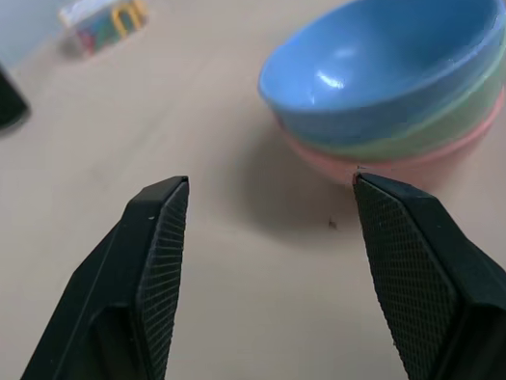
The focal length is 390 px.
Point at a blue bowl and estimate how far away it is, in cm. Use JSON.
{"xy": [390, 67], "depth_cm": 26.4}
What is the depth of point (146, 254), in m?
0.065
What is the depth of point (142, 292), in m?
0.061
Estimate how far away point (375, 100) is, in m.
0.170
